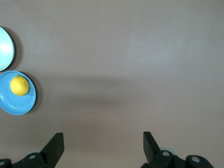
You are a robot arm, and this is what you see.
The photo places the blue plate near [26, 103] at a depth of 0.602m.
The width across the lemon near [19, 85] works out to 0.078m.
The vector from the lemon near [19, 85] to the blue plate near [26, 103] has a length of 0.100m.
The distance from the camera to the lemon near [19, 85] comes out to 0.546m.
